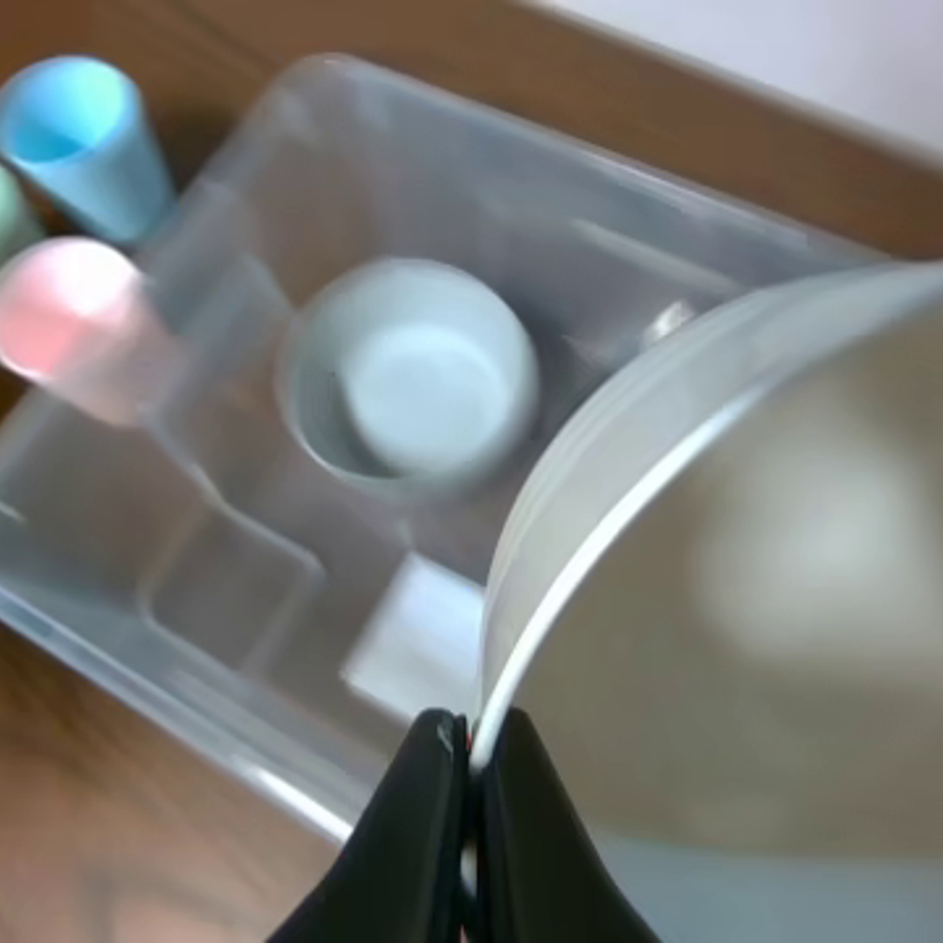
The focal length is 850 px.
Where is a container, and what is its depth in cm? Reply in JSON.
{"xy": [161, 546], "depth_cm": 43.7}
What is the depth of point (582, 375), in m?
0.45
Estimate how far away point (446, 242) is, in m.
0.43
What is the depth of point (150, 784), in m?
0.40
